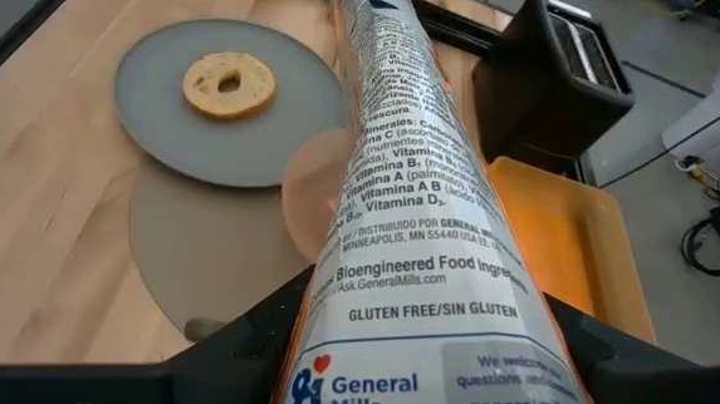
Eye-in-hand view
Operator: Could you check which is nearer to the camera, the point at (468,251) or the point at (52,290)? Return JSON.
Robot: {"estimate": "point at (468,251)"}
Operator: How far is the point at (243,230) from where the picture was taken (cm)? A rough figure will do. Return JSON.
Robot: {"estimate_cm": 42}
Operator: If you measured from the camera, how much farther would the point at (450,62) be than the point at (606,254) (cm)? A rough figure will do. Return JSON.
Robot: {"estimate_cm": 17}
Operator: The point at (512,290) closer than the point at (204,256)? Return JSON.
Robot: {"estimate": true}
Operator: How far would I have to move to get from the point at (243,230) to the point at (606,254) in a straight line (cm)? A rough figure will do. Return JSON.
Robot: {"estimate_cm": 45}
